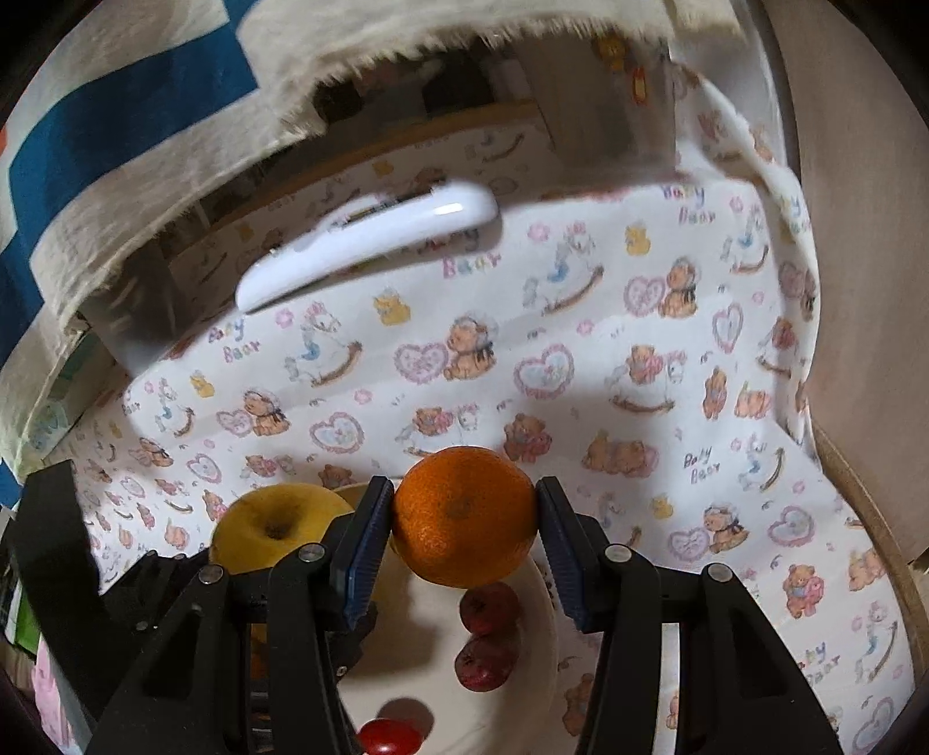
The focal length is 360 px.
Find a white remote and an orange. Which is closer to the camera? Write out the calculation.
White remote: at (378, 223), depth ≈ 13.5 cm
Orange: at (465, 528), depth ≈ 9.9 cm
Depths: 9.9 < 13.5
Answer: orange
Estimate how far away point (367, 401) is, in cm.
19.9
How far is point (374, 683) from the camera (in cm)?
13.0
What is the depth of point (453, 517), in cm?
10.0
